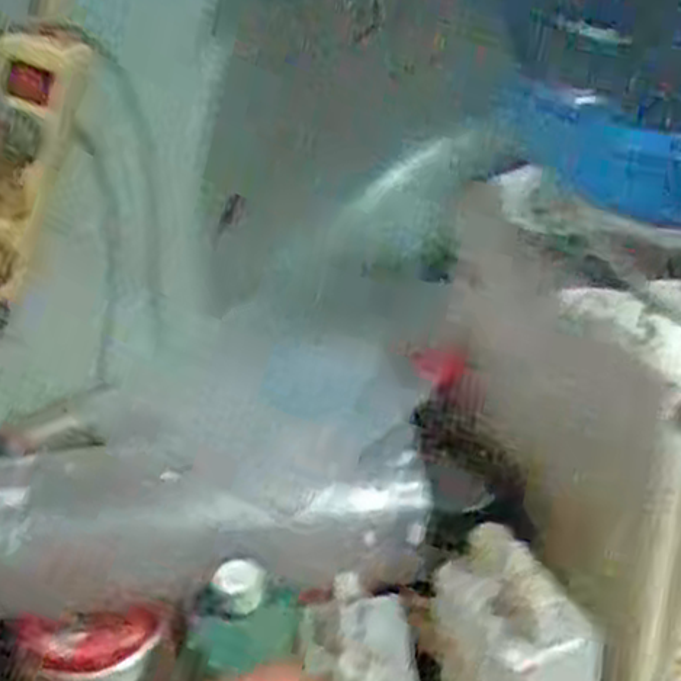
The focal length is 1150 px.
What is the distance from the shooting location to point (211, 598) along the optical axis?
2.166 feet

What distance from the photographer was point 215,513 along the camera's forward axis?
0.750m

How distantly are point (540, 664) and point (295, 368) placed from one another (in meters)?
0.284

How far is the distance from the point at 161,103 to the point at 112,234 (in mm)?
106

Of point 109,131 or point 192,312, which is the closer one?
point 109,131

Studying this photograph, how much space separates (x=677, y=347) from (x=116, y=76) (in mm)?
397

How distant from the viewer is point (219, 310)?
852 millimetres

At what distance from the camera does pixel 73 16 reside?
745 millimetres

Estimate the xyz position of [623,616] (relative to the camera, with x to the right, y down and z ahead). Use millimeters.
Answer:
(200, 194, 826)

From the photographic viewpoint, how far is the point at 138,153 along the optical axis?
2.583 feet

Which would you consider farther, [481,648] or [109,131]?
[109,131]

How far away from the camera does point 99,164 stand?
787 mm

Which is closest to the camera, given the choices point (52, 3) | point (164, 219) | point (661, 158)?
point (661, 158)

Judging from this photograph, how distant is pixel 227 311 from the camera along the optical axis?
85.1cm

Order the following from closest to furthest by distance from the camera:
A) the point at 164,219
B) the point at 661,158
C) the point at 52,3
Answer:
the point at 661,158 → the point at 52,3 → the point at 164,219

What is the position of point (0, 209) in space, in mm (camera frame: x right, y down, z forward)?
(-228, -88, 767)

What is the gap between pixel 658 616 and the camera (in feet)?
2.695

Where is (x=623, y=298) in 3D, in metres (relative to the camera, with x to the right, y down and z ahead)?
(0.161, -0.024, 0.652)

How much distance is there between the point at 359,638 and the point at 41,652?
0.211 meters

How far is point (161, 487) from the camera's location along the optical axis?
2.439 ft

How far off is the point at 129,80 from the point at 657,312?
14.61 inches

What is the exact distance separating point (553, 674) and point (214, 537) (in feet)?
0.761

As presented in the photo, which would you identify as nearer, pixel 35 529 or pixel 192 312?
pixel 35 529
